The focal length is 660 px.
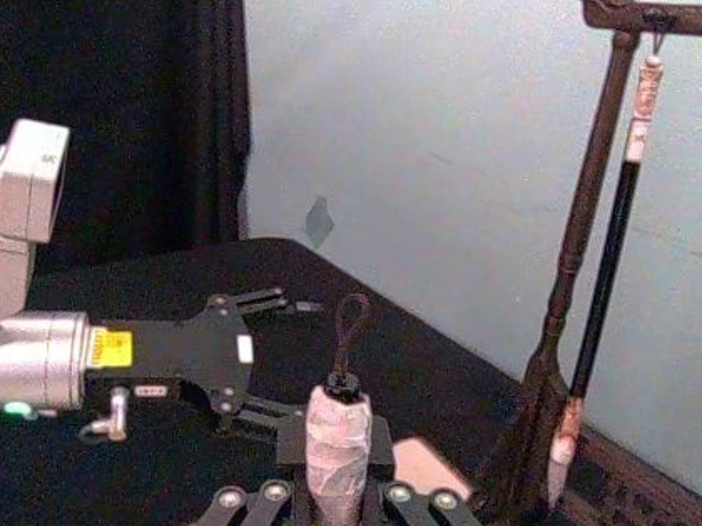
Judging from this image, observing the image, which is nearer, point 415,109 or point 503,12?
point 503,12

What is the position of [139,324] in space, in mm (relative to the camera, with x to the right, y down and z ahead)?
(-128, 37, 392)

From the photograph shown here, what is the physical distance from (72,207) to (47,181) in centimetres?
71.5

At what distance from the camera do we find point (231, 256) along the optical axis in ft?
2.84

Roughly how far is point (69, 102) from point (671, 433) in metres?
0.79

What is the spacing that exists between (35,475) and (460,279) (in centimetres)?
42.6

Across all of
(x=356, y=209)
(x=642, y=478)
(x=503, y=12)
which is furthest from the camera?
(x=356, y=209)

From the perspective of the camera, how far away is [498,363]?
0.67 m

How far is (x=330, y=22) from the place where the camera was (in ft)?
2.51

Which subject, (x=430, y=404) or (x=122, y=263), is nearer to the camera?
(x=430, y=404)

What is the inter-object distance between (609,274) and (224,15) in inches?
28.78

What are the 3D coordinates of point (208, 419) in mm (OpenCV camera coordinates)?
(-83, 90, 380)

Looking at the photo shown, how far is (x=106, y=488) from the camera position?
0.46 meters

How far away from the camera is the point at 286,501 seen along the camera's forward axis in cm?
13.2

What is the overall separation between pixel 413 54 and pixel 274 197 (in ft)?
1.17

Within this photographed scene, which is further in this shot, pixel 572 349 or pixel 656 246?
pixel 572 349

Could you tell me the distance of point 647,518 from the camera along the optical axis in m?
0.37

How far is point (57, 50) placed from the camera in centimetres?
83.1

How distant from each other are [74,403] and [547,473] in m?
0.28

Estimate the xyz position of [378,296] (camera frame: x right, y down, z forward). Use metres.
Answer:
(0.031, 0.038, 0.769)

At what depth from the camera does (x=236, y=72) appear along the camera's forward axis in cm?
93.6

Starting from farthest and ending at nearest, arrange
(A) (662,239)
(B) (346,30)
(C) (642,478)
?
1. (B) (346,30)
2. (A) (662,239)
3. (C) (642,478)

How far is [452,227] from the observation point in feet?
2.22
